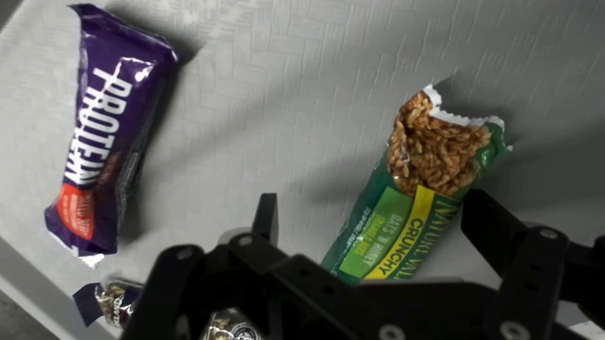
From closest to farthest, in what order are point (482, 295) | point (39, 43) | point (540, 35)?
point (482, 295), point (540, 35), point (39, 43)

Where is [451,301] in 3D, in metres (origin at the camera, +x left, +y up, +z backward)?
(-0.037, -0.034, -0.087)

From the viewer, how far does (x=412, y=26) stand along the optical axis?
14.4cm

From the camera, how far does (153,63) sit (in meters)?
0.153

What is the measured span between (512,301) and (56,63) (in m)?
0.219

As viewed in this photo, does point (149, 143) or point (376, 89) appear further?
point (149, 143)

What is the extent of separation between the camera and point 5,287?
244mm

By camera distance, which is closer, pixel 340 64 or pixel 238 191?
pixel 340 64

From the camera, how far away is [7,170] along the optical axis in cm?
21.7

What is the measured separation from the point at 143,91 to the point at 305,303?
4.98 inches

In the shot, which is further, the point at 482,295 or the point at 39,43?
the point at 39,43

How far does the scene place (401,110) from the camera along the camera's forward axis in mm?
148

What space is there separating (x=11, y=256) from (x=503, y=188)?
12.59 inches

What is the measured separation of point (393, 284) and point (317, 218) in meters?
0.102

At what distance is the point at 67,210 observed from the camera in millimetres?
177

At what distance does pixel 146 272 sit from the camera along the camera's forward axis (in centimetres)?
23.5

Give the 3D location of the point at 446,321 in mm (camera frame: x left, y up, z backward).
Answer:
(-33, -36, -80)

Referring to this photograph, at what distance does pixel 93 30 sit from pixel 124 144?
0.173ft

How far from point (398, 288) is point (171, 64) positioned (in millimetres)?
134

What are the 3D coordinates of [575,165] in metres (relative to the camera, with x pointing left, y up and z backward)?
(-0.122, 0.000, -0.156)

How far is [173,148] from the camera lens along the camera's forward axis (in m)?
0.189

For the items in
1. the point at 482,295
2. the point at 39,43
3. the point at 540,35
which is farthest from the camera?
the point at 39,43

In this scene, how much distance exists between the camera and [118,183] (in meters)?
0.188
